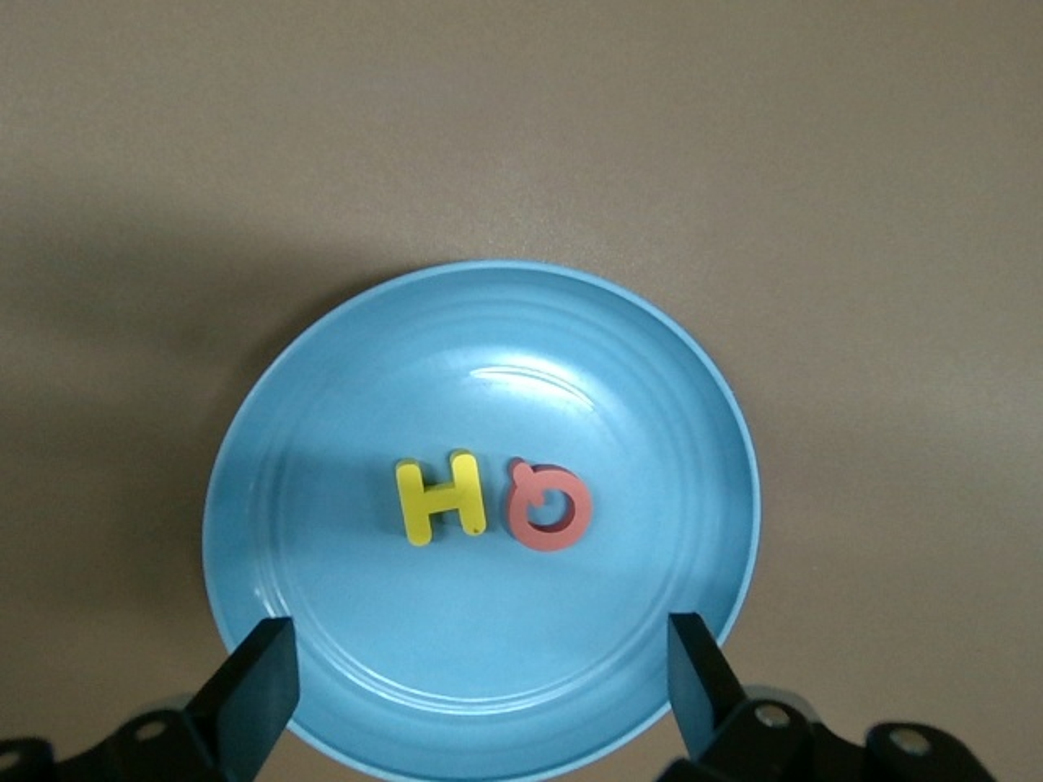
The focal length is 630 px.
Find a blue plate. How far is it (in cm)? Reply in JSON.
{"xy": [483, 655], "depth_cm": 24.9}
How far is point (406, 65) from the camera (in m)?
0.214
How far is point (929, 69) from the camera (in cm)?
24.8
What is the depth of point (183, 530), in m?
0.225
